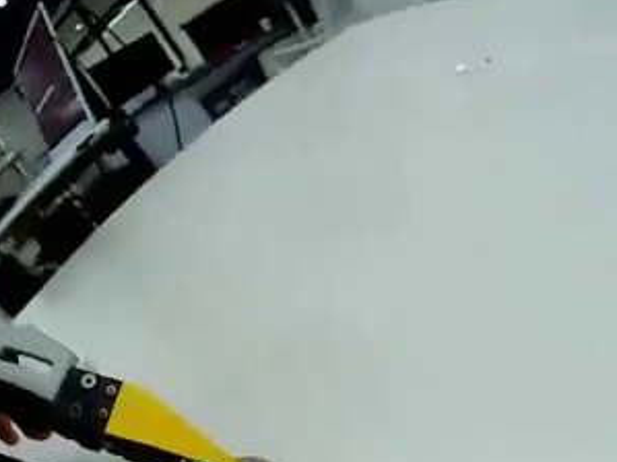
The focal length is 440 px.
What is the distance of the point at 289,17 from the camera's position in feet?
7.794

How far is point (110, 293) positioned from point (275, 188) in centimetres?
17.4

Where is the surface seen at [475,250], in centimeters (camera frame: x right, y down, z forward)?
(7.8, 0.7, 19.4)

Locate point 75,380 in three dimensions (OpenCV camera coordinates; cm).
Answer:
(-8.1, 4.9, 12.8)

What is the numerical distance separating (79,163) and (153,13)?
12.459 ft

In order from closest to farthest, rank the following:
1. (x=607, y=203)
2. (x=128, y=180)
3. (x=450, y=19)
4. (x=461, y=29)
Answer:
(x=607, y=203) → (x=461, y=29) → (x=450, y=19) → (x=128, y=180)

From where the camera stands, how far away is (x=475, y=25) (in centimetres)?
55.9

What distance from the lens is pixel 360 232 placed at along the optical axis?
0.251m

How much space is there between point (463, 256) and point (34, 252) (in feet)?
13.228

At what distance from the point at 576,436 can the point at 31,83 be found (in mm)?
947

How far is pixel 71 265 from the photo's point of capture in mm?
507

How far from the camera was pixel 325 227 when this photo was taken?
0.274 meters

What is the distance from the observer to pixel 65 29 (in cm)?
395.1

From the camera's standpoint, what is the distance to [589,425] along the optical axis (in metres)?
0.105

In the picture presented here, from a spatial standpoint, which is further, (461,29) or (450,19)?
(450,19)

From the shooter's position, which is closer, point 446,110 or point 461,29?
point 446,110

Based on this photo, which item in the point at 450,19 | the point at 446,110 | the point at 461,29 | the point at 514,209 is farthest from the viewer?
the point at 450,19

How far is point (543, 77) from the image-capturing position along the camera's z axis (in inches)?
12.62

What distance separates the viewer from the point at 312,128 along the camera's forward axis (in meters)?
0.449

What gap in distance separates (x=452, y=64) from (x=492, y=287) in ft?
1.142

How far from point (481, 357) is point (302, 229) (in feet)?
0.521

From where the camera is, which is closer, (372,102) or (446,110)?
(446,110)

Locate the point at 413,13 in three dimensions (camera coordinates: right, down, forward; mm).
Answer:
(233, -487, 861)
